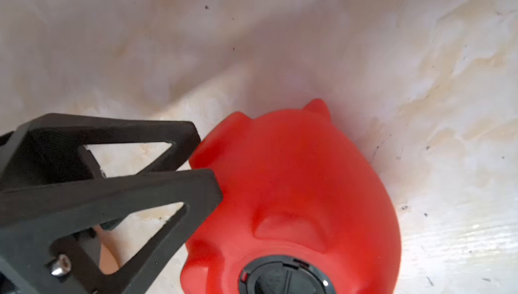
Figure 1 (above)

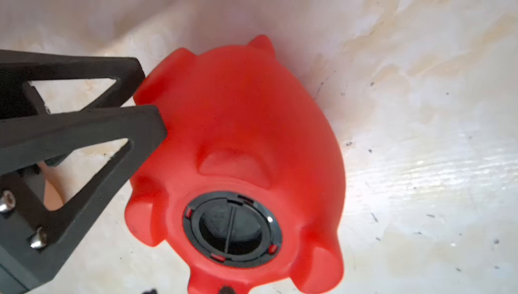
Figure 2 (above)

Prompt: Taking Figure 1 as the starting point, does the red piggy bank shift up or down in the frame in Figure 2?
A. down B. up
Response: B

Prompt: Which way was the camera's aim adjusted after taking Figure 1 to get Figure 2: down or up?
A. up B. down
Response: B

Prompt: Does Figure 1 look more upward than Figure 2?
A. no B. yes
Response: B

